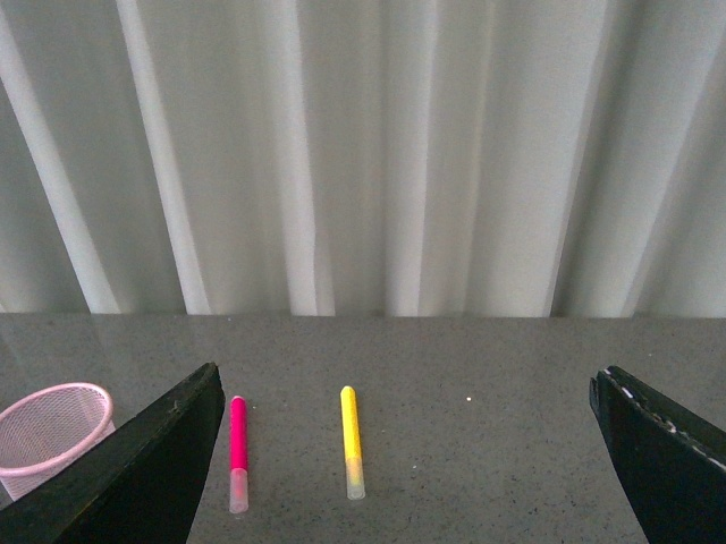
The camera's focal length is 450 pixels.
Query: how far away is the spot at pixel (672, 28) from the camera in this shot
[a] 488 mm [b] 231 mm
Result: a
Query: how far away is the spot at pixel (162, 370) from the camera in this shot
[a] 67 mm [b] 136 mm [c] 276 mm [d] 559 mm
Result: d
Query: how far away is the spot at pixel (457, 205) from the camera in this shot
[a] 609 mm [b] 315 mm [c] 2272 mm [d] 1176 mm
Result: a
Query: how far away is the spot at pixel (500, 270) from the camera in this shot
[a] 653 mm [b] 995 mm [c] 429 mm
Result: a
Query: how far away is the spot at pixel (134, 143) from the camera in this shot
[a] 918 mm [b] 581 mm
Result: b
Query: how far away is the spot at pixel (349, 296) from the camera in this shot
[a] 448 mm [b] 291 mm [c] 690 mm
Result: c
